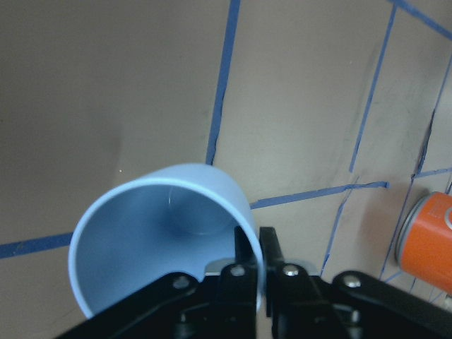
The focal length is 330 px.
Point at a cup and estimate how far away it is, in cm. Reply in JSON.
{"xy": [167, 222], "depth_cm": 22.8}
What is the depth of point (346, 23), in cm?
34.9
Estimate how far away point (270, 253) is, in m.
0.131
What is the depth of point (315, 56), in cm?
33.4
